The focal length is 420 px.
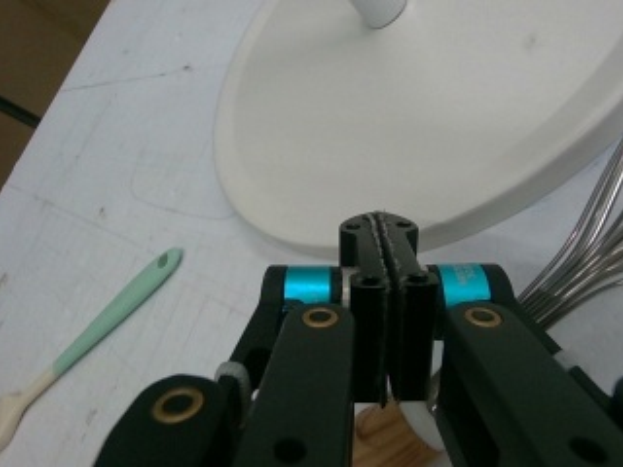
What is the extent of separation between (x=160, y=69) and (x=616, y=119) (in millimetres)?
327

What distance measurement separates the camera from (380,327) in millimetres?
75

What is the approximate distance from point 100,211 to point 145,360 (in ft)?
0.482

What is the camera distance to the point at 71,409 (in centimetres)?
23.0

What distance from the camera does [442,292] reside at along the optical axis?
7.7 cm

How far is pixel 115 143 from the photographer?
342 millimetres

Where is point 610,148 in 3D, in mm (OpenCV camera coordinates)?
(81, -23, 110)

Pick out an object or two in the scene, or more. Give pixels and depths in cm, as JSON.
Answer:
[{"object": "wooden handle", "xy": [380, 432], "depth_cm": 9.6}]

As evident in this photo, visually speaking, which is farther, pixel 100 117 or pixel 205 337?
pixel 100 117

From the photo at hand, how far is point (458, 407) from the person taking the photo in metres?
0.068

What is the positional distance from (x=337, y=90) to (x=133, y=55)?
12.29 inches

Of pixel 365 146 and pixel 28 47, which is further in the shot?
pixel 28 47

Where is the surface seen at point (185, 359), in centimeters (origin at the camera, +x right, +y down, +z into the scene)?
(-5.4, 5.5, 18.6)

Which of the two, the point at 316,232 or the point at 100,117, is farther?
the point at 100,117

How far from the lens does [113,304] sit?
229mm

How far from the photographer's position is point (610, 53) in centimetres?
10.7

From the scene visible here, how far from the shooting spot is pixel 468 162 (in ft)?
0.397

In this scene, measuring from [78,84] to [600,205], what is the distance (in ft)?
1.751
